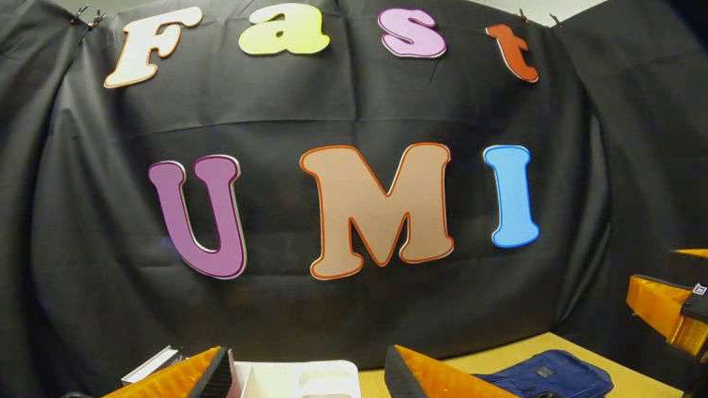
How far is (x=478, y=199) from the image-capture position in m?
0.708

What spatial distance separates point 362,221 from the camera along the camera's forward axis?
0.641m

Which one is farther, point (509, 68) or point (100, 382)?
point (509, 68)

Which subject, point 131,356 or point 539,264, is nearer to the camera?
point 131,356

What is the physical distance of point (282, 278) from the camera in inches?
24.95

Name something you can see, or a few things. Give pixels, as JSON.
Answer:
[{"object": "schoolbag", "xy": [554, 375]}]

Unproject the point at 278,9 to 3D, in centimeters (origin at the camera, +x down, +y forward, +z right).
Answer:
(-60.8, 66.6, -18.4)

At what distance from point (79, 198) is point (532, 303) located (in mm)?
1263

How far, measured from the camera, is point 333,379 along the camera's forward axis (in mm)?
398

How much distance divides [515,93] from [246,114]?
74.3cm

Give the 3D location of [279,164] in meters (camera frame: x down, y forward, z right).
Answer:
(-0.085, 0.627, -0.157)

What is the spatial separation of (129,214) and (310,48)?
2.113 feet

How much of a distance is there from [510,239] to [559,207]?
0.729 feet

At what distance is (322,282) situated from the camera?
2.120 ft

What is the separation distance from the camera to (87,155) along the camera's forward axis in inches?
20.80

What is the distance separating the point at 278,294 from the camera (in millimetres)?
633

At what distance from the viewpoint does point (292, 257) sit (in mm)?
634
